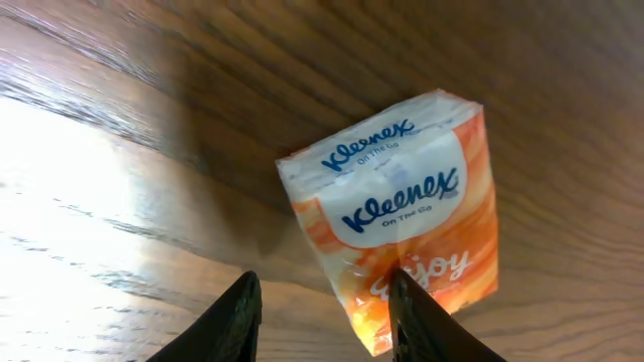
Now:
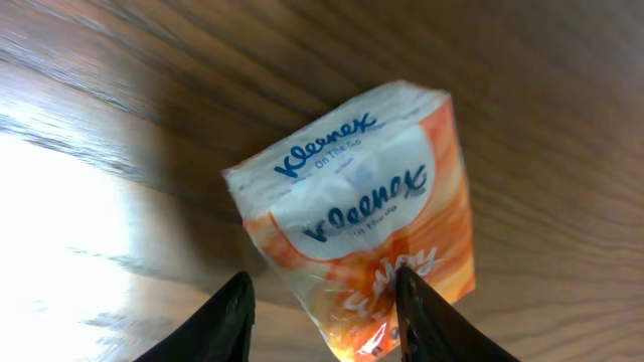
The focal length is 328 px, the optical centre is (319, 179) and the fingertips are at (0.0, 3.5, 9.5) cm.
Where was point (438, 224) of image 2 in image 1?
[468, 226]
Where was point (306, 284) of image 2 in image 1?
[338, 267]
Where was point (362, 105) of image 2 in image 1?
[403, 111]
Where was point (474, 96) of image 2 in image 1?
[502, 103]
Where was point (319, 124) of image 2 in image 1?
[363, 126]
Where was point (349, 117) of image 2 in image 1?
[390, 121]
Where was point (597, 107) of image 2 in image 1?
[612, 116]
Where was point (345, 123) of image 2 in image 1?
[386, 127]
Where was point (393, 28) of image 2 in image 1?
[434, 42]
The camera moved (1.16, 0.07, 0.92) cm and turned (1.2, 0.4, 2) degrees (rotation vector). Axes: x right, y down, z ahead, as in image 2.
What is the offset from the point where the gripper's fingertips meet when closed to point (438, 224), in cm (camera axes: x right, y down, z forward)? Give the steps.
In image 1: (468, 226)
Lens distortion: small
With the camera's turn undone = (468, 226) rotated by (-1.2, -0.4, -2) degrees = (467, 228)
Shift in x = 467 - 438 = 29 px
Pixels from centre = 467 - 319 = 148 px
Depth = (focal length · move right - pixels from centre · move ahead) / shift = (328 · 1.16 - 148 · 0.92) / 29 = (380.48 - 136.16) / 29 = 244.32 / 29 = 8.4 cm
Right of the camera = (x - centre x) · depth / focal length = (438 - 319) · 8.4 / 328 = 3.0 cm
Down from the camera = (y - centre y) · depth / focal length = (224 - 179) · 8.4 / 328 = 1.2 cm
From the fingertips = (right, down, depth) - fingertips = (3.0, 1.2, 8.4) - (0.0, 3.5, 9.5) = (3.0, -2.3, -1.1) cm
Would closing now pinch that exact spot? no
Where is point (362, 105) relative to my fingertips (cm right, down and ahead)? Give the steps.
In image 1: (403, 111)
Lens distortion: small
With the camera's turn undone = (403, 111) rotated by (-1.2, -0.4, -2) degrees = (398, 115)
Shift in x = 398 - 362 = 36 px
Pixels from centre = 398 - 319 = 79 px
Depth = (focal length · move right - pixels from centre · move ahead) / shift = (328 · 1.16 - 79 · 0.92) / 36 = (380.48 - 72.68) / 36 = 307.8 / 36 = 8.6 cm
Right of the camera = (x - centre x) · depth / focal length = (362 - 319) · 8.6 / 328 = 1.1 cm
Down from the camera = (y - centre y) · depth / focal length = (105 - 179) · 8.6 / 328 = -1.9 cm
From the fingertips = (right, down, depth) - fingertips = (1.1, -1.9, 8.6) - (0.0, 3.5, 9.5) = (1.1, -5.4, -0.9) cm
Would closing now pinch that exact spot? no
